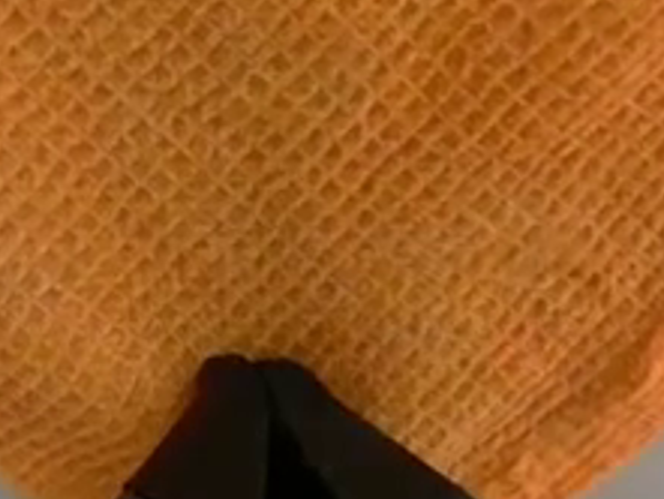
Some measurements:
Input: Between the bandage at (190, 55) and pixel (31, 266), how far is it?
Output: 2.6cm
Input: Let me know the depth of pixel (25, 344).
Output: 9.7cm
Input: Would the bandage at (190, 55) be more than 17cm from the camera in this shot?
Output: No
